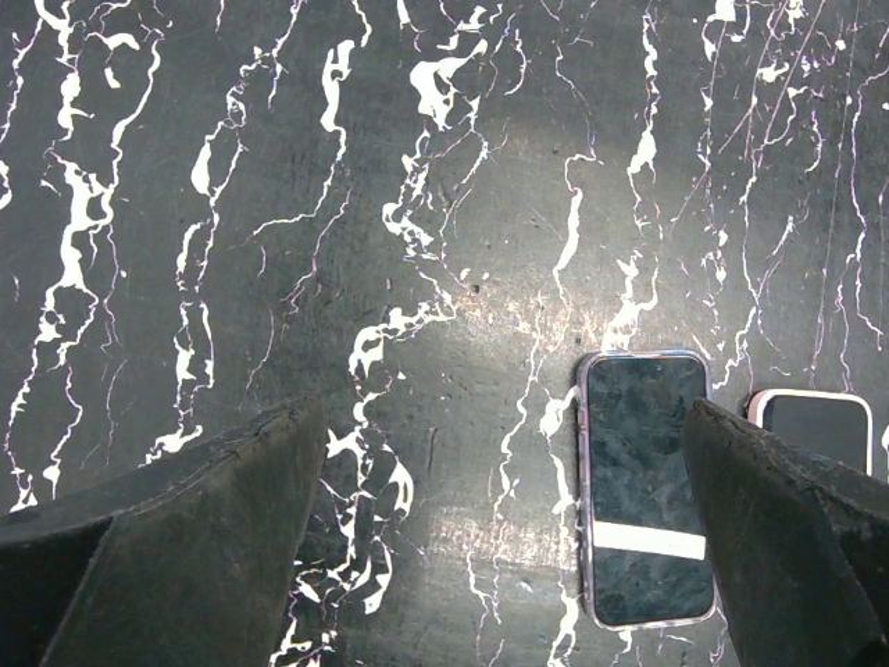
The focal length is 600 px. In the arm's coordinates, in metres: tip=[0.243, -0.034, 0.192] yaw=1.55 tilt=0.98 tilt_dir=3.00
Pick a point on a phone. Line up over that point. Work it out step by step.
Phone: at (646, 566)
Going straight down, the gripper lands at: (448, 402)
Offset right in the picture ≈ 0.111 m
Offset up in the picture ≈ -0.091 m
Picture right, in the arm's axes = (cos(yaw), sin(yaw)) = (cos(1.55), sin(1.55)) = (0.021, 1.000)
Picture up, in the arm's axes = (-sin(yaw), cos(yaw)) = (-1.000, 0.021)
Move = offset right × picture right + offset up × picture up = 0.111 × (0.021, 1.000) + (-0.091) × (-1.000, 0.021) = (0.093, 0.109) m
Target = tip + move = (0.243, -0.034) + (0.093, 0.109) = (0.336, 0.075) m
Length of the move = √(0.093² + 0.109²) = 0.143 m
Lined up before moving (within 0.02 m)? 0.143 ≥ 0.02, so no
